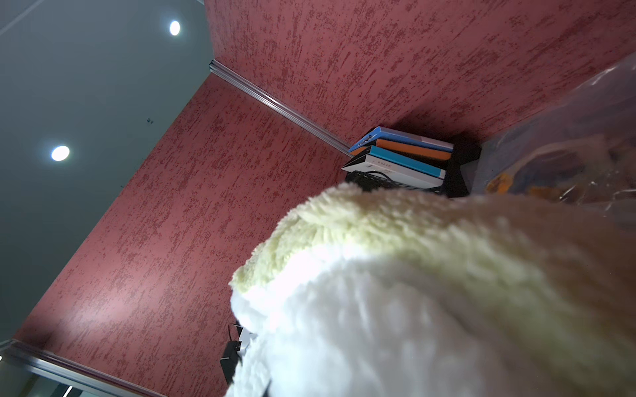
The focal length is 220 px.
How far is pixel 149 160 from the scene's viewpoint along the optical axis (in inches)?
31.24

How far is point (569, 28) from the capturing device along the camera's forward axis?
0.414 metres

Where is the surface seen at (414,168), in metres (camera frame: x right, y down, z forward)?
(0.274, -0.067, 0.611)

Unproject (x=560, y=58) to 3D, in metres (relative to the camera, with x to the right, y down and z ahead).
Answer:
(0.505, -0.261, 0.456)

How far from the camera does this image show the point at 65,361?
627 mm

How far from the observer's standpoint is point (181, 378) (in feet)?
2.280

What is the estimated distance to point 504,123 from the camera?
2.050 feet

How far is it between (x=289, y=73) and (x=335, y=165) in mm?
396

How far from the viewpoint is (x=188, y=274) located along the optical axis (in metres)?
0.757

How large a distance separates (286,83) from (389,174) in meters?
0.518

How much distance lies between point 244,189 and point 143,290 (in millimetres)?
441

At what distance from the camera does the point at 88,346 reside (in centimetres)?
64.8

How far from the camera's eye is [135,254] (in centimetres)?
72.6

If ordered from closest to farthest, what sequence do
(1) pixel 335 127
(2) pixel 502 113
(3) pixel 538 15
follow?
(3) pixel 538 15 < (2) pixel 502 113 < (1) pixel 335 127

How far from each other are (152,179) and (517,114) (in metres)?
1.137

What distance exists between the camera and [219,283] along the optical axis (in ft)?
2.552

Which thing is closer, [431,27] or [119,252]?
[431,27]

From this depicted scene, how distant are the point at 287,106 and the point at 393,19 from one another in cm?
54.0

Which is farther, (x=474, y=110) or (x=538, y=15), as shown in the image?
(x=474, y=110)

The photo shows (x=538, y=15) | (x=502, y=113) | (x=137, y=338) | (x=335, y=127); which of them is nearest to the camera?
(x=538, y=15)

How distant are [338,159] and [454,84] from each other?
1.694ft

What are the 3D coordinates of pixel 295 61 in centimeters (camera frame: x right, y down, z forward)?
(-6.1, -41.2, 73.9)

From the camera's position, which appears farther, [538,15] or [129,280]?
[129,280]
